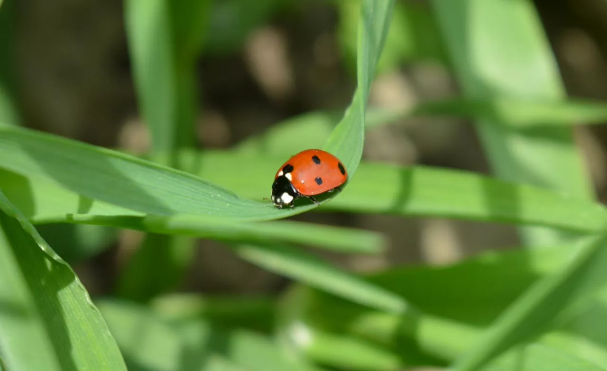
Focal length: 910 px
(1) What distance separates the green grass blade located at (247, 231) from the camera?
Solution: The green grass blade located at (247, 231) sits about 84 mm away.
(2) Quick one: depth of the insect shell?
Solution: It's roughly 89 mm from the lens.
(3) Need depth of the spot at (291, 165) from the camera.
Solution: Depth: 90 mm.
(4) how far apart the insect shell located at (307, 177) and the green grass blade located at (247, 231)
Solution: Approximately 9 mm.
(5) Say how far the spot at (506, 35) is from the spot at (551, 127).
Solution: About 12 mm, straight-line.
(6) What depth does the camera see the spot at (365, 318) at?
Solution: It's roughly 100 mm from the lens.
